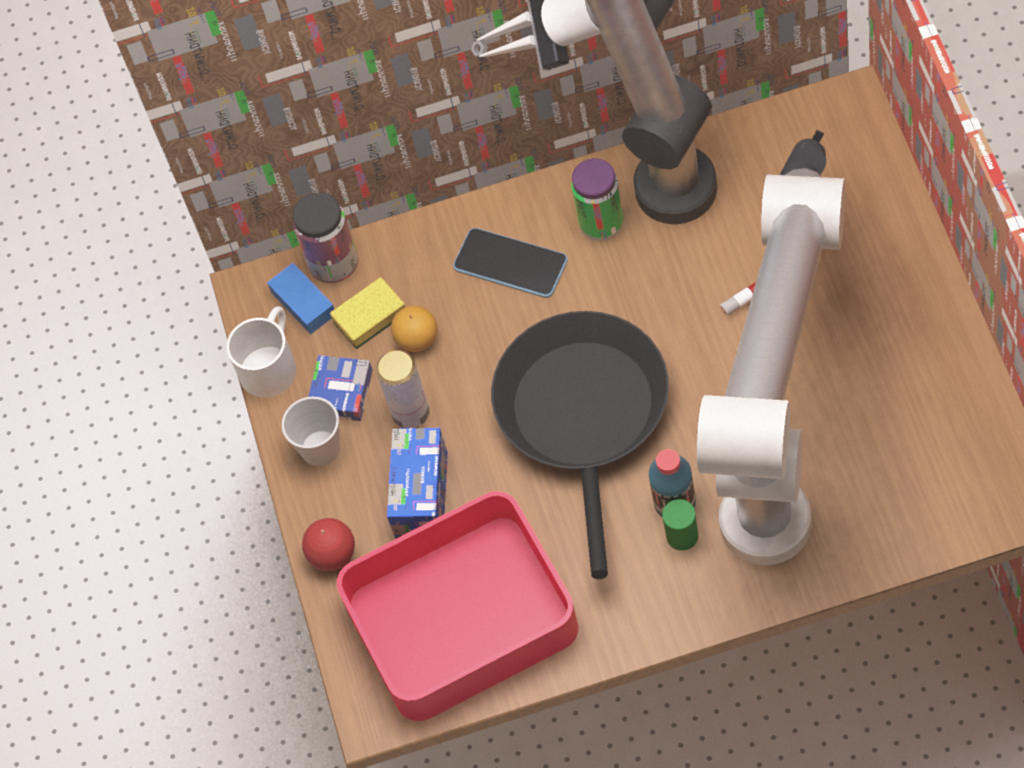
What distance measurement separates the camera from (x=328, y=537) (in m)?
3.66

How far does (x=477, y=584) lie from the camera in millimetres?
3668

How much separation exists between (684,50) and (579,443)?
69.9cm

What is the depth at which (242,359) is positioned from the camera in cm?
386.5

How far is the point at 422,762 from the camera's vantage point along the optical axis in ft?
14.13

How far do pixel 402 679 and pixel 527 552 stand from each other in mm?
237

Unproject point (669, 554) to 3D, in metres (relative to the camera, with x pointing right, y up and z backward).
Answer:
(0.206, -0.224, -3.658)

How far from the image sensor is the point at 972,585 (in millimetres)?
4334

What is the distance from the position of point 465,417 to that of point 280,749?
2.690 feet

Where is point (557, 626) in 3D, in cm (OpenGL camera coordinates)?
(5.8, -30.9, -355.0)

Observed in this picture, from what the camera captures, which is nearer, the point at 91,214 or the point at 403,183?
the point at 403,183

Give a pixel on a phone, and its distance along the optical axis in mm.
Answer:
(510, 262), 3890 mm

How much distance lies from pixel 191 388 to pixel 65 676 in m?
0.54

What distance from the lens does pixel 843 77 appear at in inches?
156.57

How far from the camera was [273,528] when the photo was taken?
453.3cm

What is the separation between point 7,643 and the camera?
14.744ft

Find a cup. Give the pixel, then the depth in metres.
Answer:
(313, 430), 3.801 metres

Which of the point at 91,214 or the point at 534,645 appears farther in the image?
the point at 91,214

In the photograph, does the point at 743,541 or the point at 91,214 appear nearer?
the point at 743,541
